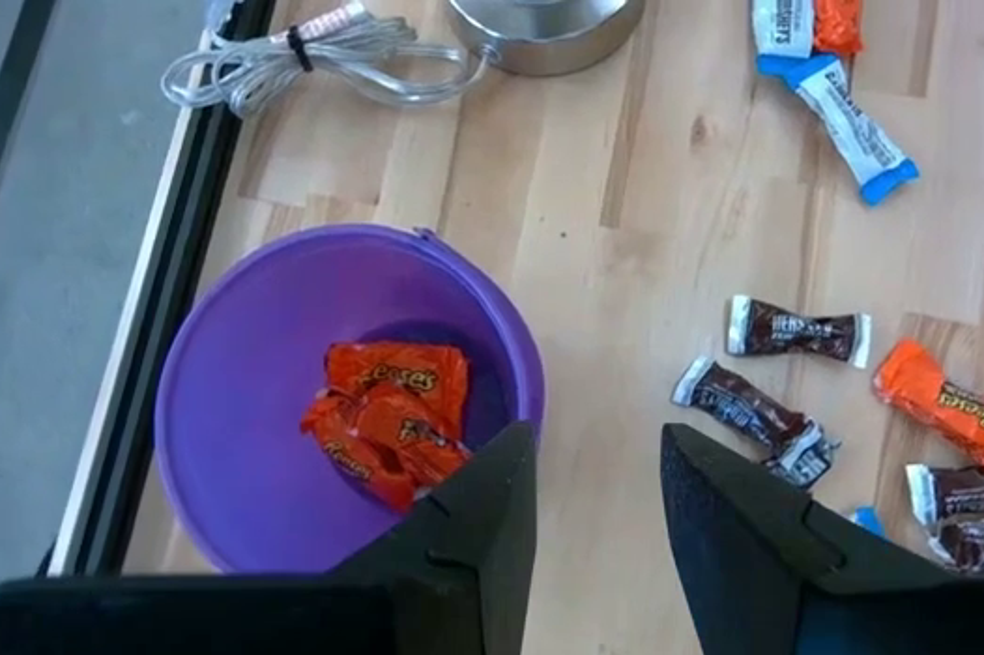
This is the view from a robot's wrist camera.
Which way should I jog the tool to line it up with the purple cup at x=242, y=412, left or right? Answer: left
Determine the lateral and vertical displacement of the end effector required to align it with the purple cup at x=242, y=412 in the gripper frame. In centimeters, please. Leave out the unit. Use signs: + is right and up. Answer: (-14.9, -6.8)
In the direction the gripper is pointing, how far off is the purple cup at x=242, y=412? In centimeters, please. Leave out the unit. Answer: 15.0
